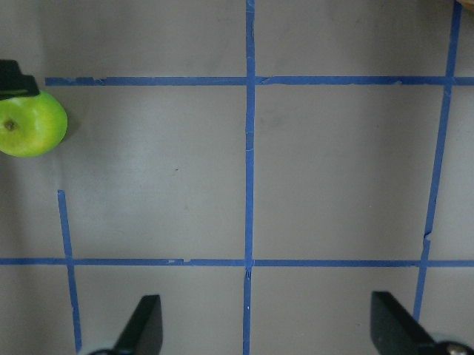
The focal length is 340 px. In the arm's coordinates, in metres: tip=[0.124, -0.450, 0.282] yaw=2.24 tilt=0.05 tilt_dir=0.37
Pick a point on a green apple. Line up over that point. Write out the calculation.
Green apple: pixel (33, 121)
Where the gripper would land: (251, 185)
Offset right in the picture ~ -0.233 m
Offset up in the picture ~ 0.089 m
Picture right, in the arm's axes = (cos(yaw), sin(yaw)) = (cos(2.24), sin(2.24)) = (-0.620, 0.784)
Picture up, in the arm's axes = (-sin(yaw), cos(yaw)) = (-0.784, -0.620)
Move = offset right * picture right + offset up * picture up = -0.233 * (-0.620, 0.784) + 0.089 * (-0.784, -0.620) = (0.075, -0.238) m
Goal = tip + move = (0.124, -0.450) + (0.075, -0.238) = (0.199, -0.688) m
Distance to move = sqrt(0.075**2 + (-0.238)**2) = 0.250 m
Lined up before moving (within 0.02 m)? 0.250 >= 0.02, so no
